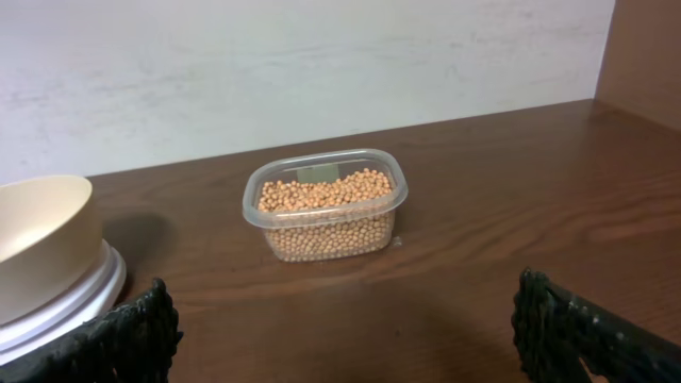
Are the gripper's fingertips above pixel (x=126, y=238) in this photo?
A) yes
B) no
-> B
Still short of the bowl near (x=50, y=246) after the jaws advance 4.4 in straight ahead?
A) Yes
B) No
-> A
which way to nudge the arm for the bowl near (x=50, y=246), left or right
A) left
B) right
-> A
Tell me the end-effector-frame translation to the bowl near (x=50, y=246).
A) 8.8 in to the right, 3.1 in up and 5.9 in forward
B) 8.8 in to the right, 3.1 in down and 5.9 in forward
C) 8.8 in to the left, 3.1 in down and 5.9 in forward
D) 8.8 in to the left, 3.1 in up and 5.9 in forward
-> C
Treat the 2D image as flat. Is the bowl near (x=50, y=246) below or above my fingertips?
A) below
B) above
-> B
